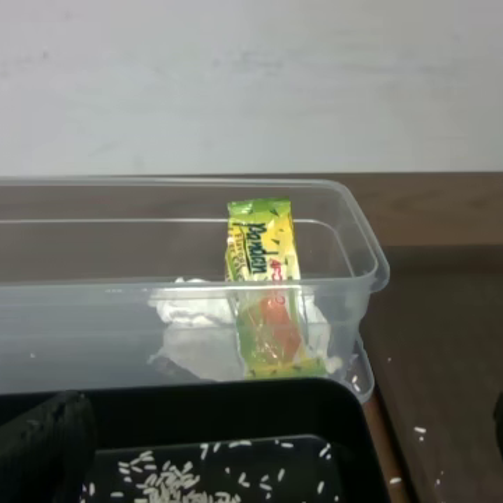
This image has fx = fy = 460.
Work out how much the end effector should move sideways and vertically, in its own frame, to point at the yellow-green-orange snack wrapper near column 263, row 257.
Left: 2.0 cm / down: 7.0 cm
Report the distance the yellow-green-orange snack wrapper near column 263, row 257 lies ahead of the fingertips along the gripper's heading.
About 21.0 cm
